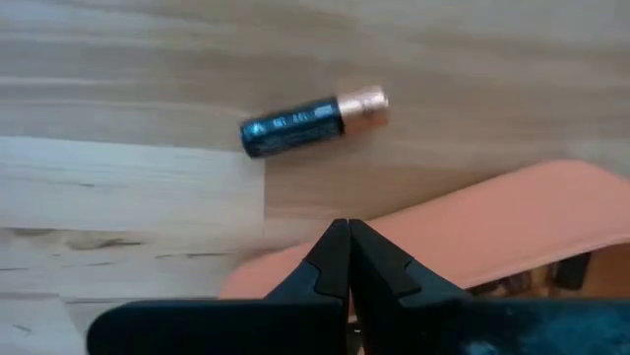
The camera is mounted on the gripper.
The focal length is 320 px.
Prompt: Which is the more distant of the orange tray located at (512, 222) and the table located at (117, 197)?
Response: The table

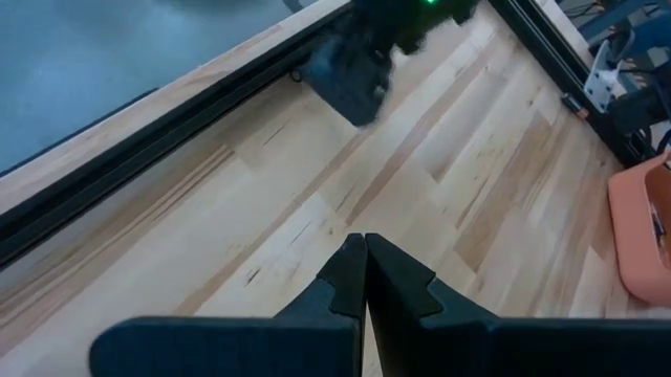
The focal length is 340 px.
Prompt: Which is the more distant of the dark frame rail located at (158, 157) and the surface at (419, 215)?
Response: The surface at (419, 215)

